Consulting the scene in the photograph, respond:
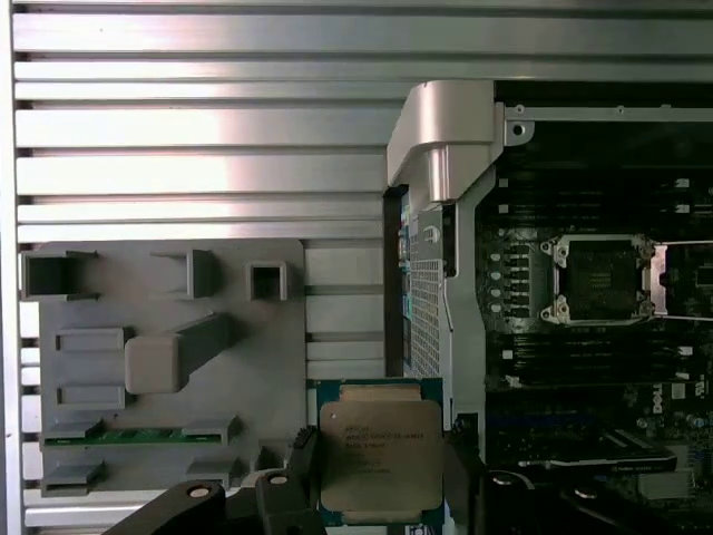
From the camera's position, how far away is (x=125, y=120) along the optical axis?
1.202 ft

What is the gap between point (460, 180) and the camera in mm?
211

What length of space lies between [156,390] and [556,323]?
0.994 ft

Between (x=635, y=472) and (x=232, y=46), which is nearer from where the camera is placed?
(x=635, y=472)

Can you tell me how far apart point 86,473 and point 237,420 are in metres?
0.122

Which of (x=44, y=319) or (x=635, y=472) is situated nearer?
(x=635, y=472)

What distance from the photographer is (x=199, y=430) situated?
13.51 inches

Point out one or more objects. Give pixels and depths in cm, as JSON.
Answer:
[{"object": "black-framed socket", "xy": [596, 280], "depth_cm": 36.4}, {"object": "cpu", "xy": [379, 451], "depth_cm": 15.3}, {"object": "green memory stick", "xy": [135, 436], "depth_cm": 35.0}, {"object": "grey fixture block", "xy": [168, 357], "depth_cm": 22.7}]

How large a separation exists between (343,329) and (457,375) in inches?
6.94

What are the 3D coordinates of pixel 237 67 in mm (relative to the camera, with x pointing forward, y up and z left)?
(370, 174, 99)

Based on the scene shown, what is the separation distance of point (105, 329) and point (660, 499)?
18.93 inches

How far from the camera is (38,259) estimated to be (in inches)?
13.02

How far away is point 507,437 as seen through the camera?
339mm

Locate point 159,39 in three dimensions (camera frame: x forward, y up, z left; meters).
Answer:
(0.366, 0.196, 0.164)

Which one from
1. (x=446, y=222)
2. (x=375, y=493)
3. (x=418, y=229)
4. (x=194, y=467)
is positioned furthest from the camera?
(x=194, y=467)

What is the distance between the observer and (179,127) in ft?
1.208

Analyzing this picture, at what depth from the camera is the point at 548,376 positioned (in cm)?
36.3

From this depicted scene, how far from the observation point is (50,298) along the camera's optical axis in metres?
0.322
